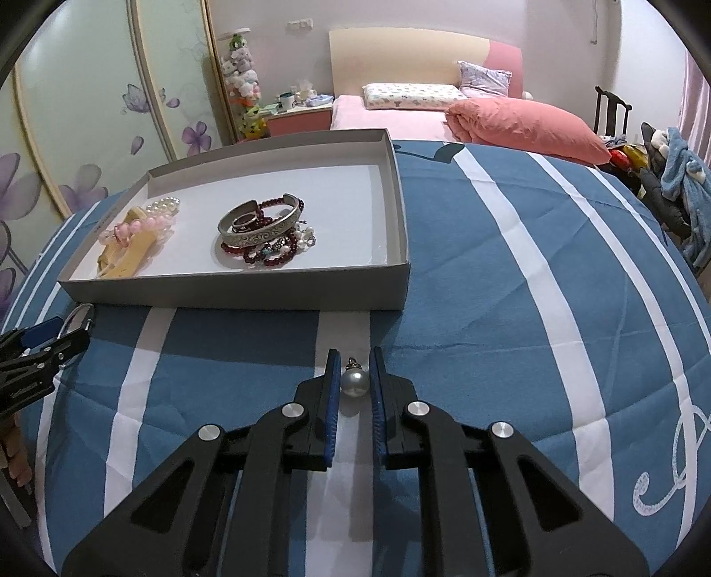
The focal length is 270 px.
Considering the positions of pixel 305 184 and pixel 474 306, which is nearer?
pixel 474 306

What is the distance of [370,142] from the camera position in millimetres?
263

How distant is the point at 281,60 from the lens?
144.5 centimetres

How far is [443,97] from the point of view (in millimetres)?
1315

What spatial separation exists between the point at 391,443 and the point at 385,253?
12.9 centimetres

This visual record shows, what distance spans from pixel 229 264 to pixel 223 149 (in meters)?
0.187

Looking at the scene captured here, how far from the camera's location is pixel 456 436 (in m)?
0.061

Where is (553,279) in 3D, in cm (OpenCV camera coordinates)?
(13.7, -0.6, 15.4)

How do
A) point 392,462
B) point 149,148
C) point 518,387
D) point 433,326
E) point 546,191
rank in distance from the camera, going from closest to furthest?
point 392,462, point 518,387, point 433,326, point 546,191, point 149,148

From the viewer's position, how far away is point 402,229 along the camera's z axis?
0.478 feet

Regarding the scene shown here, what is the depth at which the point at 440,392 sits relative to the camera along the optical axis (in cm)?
11.7

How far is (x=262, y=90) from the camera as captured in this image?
1.613m

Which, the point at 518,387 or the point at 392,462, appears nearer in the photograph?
the point at 392,462

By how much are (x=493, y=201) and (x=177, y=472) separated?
10.55 inches

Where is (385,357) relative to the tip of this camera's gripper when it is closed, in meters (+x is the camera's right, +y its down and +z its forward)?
(0.014, -0.002, 0.002)

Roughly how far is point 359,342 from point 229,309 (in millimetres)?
83

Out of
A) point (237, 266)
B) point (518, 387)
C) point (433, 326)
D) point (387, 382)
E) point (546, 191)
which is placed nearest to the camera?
point (387, 382)

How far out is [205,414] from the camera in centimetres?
11.5

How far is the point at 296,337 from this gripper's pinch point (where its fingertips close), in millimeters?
36

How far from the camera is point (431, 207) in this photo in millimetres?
211

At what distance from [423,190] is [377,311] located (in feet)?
0.450

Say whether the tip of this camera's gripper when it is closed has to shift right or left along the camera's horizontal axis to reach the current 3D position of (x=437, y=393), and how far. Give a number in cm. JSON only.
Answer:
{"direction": "right", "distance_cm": 3.7}

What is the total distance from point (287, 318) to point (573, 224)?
260mm

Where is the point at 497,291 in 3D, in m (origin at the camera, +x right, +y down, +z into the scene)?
(0.087, 0.002, 0.152)

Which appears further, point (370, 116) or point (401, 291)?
point (370, 116)

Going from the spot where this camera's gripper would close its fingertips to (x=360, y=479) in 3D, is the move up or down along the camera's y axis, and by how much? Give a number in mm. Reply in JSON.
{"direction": "down", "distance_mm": 44}

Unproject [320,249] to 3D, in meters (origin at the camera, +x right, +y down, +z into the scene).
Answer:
(-0.024, -0.026, 0.184)
